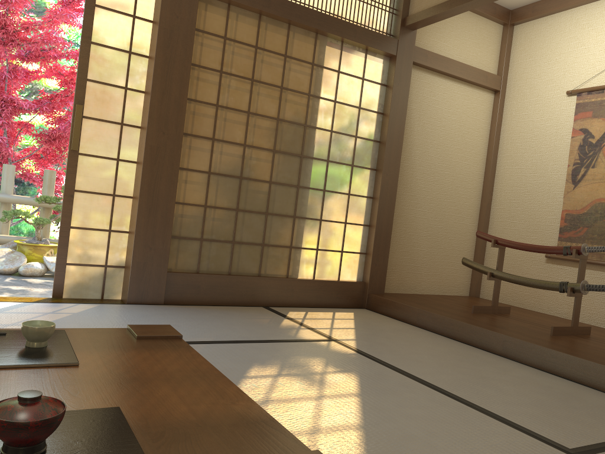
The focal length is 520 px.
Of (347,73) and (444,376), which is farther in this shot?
(347,73)

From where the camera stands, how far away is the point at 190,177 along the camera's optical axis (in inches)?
150

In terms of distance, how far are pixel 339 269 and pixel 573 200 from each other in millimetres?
2116

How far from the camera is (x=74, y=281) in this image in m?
3.58

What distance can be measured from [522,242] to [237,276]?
2755mm

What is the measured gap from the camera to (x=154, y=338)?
4.81 ft

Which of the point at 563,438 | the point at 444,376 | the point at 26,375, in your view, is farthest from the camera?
the point at 444,376

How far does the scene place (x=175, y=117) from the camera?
364 cm

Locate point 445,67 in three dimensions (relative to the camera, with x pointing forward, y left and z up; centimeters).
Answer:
(486, -132, 148)

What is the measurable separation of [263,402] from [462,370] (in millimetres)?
1323

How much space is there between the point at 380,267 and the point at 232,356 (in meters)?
2.33

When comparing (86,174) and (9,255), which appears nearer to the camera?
(86,174)

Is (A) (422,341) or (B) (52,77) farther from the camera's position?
(B) (52,77)

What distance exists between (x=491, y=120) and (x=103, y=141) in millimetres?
3740

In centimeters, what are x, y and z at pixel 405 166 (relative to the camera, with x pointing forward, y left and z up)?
(480, -95, 56)

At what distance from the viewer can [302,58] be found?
13.8ft

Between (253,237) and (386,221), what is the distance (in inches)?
49.4

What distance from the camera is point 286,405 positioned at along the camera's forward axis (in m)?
2.02

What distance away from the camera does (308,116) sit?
4.27 meters

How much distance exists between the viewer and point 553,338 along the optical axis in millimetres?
3468

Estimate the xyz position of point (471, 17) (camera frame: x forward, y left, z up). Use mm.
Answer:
(5076, -1640, 2029)

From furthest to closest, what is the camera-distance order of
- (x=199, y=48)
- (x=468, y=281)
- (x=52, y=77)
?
(x=52, y=77) > (x=468, y=281) > (x=199, y=48)

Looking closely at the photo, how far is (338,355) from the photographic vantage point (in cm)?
286
